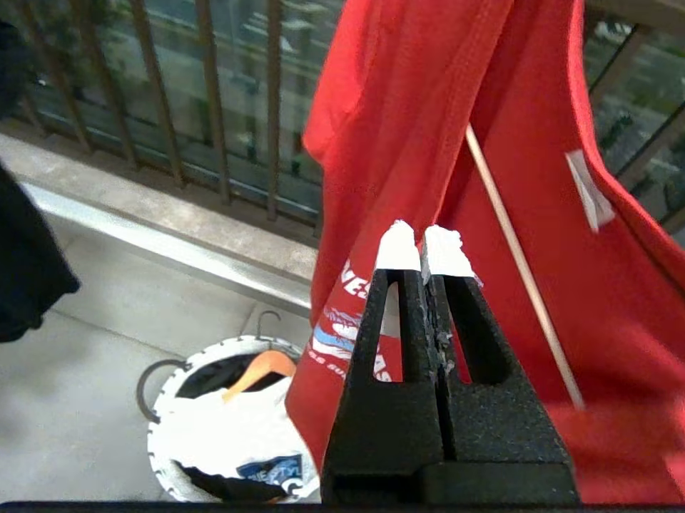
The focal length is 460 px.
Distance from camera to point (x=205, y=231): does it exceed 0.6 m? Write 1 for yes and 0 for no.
1
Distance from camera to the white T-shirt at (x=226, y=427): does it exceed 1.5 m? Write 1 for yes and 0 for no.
0
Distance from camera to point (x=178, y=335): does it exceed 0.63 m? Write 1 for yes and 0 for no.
1
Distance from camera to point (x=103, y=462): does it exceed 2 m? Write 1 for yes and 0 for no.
0
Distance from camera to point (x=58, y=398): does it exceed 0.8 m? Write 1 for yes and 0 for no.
1
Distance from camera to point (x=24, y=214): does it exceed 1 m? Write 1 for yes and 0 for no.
0
